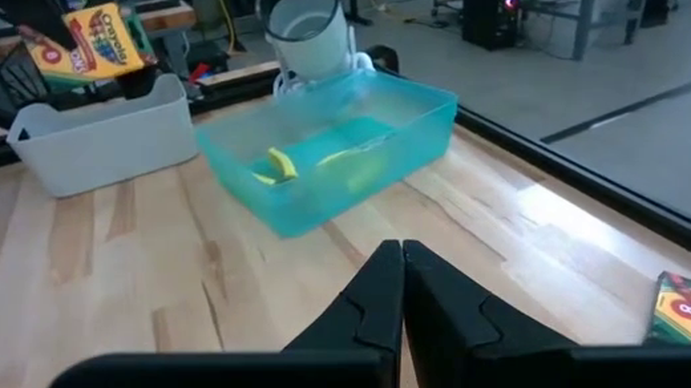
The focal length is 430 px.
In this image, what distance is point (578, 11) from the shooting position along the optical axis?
2921 millimetres

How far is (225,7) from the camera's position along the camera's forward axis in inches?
145.91

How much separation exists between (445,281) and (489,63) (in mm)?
3383

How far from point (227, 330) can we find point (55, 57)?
0.368 m

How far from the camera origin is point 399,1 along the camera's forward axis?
15.728 ft

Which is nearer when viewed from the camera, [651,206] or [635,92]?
[651,206]

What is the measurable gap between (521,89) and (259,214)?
104.21 inches

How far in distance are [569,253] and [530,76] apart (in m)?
2.859

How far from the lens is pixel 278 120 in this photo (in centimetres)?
55.4

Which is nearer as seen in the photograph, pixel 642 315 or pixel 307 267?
pixel 642 315

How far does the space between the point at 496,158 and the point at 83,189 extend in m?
0.489

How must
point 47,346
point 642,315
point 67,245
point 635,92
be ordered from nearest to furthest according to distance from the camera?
1. point 642,315
2. point 47,346
3. point 67,245
4. point 635,92

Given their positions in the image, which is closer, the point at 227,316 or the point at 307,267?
the point at 227,316

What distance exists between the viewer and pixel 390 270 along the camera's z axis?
0.286ft

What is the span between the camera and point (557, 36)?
318.9 cm

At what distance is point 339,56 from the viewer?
59.1 centimetres

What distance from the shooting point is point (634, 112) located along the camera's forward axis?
7.527ft

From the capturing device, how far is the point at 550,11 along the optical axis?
3140mm

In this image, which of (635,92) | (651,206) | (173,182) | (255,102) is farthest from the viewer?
(635,92)

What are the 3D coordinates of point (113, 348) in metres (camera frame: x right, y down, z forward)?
(-0.173, 0.116, 0.332)

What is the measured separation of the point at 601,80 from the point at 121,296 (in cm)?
304.4

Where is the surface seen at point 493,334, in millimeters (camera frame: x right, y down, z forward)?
(22, 21, 63)

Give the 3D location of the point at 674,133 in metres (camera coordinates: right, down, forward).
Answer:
(1.638, -0.301, 2.067)
